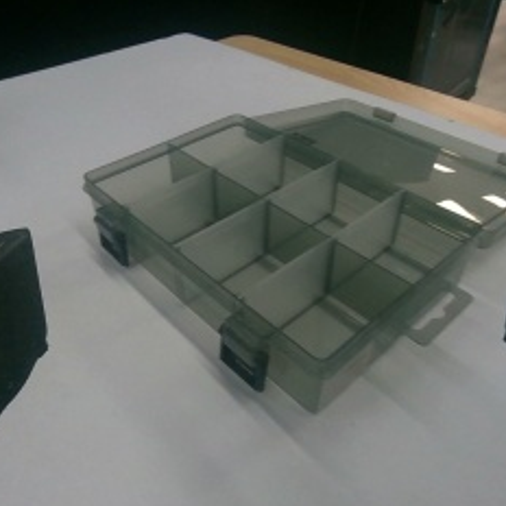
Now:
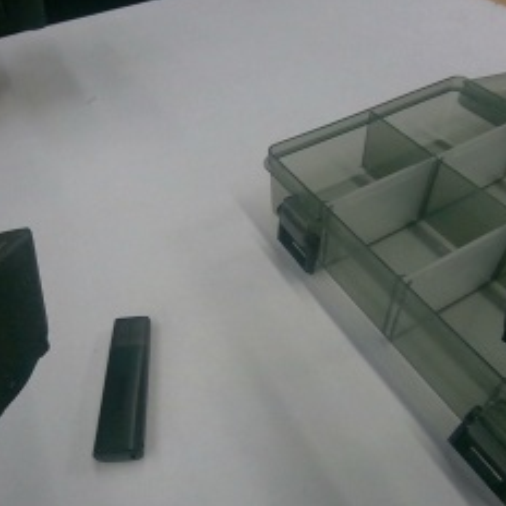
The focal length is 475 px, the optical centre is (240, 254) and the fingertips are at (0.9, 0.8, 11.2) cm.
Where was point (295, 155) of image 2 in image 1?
[108, 180]
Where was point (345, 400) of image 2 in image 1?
[149, 348]
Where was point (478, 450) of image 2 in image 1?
[232, 354]
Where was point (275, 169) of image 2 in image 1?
[92, 190]
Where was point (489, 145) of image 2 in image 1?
[258, 159]
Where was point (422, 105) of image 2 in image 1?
[212, 138]
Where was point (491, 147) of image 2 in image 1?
[262, 161]
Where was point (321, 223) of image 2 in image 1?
[124, 222]
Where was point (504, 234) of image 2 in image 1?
[255, 212]
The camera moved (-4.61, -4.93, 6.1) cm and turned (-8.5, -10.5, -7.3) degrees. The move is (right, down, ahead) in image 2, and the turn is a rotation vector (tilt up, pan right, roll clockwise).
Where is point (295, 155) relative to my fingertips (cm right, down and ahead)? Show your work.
Same point in image 1: (108, 180)
Lens distortion: small
With the camera's turn undone = (108, 180) rotated by (8.5, 10.5, 7.3) degrees = (210, 98)
Parallax in x = 210 - 295 = -85 px
Pixels from centre = 210 - 240 = -30 px
Depth = (focal length × move right - pixels from centre × move ahead) / parallax = (475 × (-4.61) - (-30) × 6.1) / (-85) = (-2189.75 - (-183)) / (-85) = -2006.75 / (-85) = 23.6 cm
Right of the camera = (x - centre x) × depth / focal length = (295 - 240) × 23.6 / 475 = 2.7 cm
Down from the camera = (y - centre y) × depth / focal length = (155 - 254) × 23.6 / 475 = -4.9 cm
Offset = (right, down, depth) - fingertips = (2.7, -4.9, 23.6) - (0.9, 0.8, 11.2) = (1.8, -5.7, 12.4) cm
Between the fingers? no
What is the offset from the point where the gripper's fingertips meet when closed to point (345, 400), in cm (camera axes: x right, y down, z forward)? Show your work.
Same point in image 1: (149, 348)
Lens distortion: small
With the camera's turn undone = (149, 348) rotated by (8.5, 10.5, 7.3) degrees = (231, 269)
Parallax in y = 269 - 400 = -131 px
Pixels from centre = 269 - 254 = 15 px
Depth = (focal length × move down - pixels from centre × move ahead) / parallax = (475 × (-4.93) - 15 × 6.1) / (-131) = (-2341.75 - 91.5) / (-131) = -2433.25 / (-131) = 18.6 cm
Right of the camera = (x - centre x) × depth / focal length = (345 - 240) × 18.6 / 475 = 4.1 cm
Down from the camera = (y - centre y) × depth / focal length = (400 - 254) × 18.6 / 475 = 5.7 cm
Offset = (right, down, depth) - fingertips = (4.1, 5.7, 18.6) - (0.9, 0.8, 11.2) = (3.2, 4.9, 7.4) cm
Between the fingers? no
